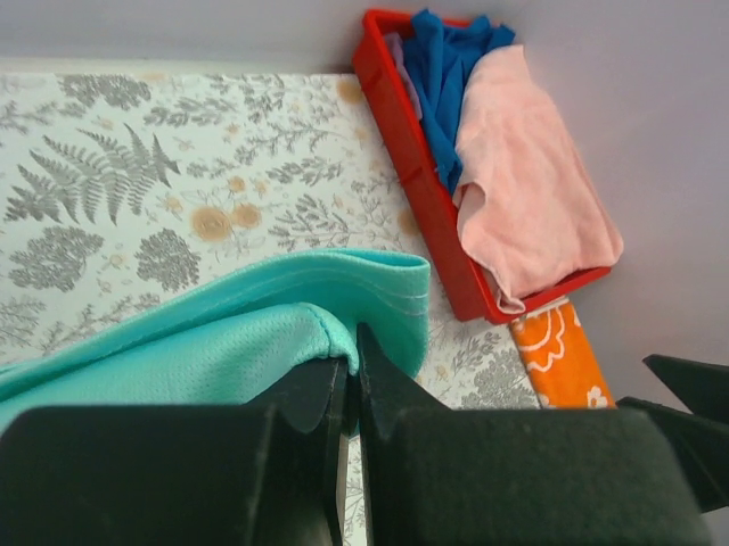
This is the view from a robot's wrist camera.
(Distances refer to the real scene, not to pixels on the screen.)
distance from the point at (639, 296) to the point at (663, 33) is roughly 14.1 in
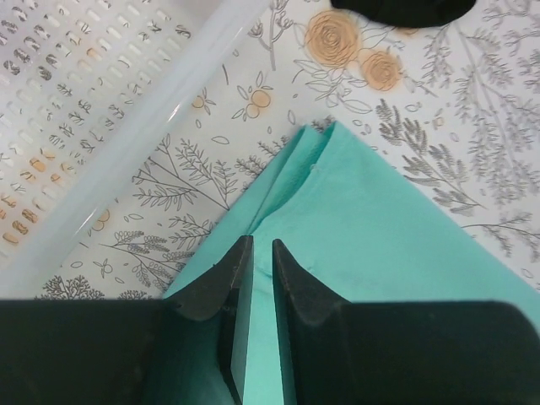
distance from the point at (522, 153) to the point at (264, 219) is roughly 8.0 in
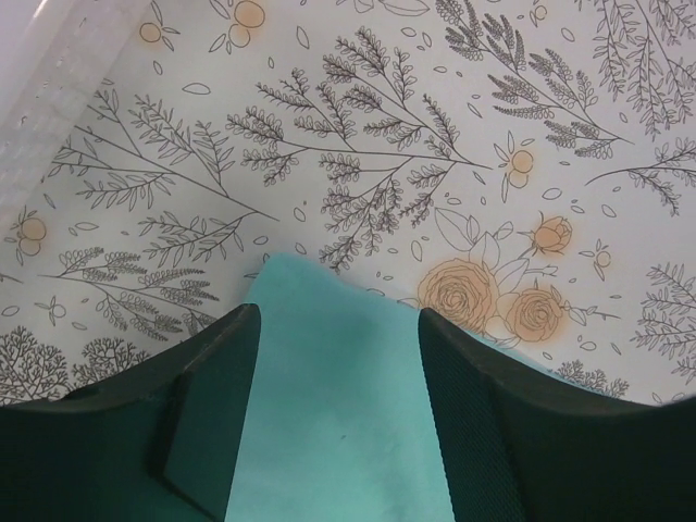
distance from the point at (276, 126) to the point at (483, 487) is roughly 6.2 in
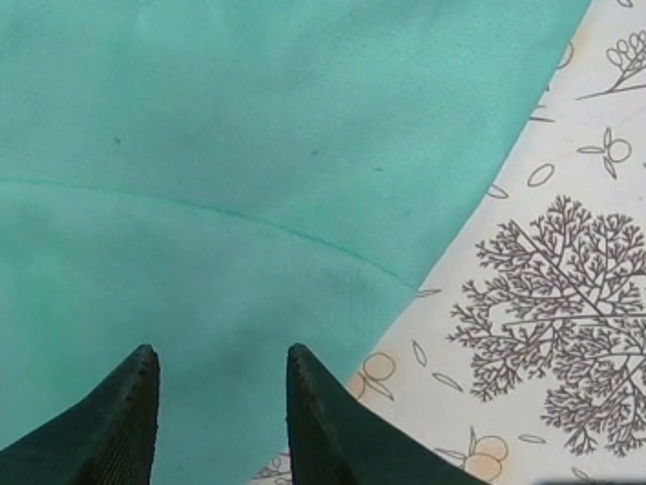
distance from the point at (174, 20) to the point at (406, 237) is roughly 3.1 in
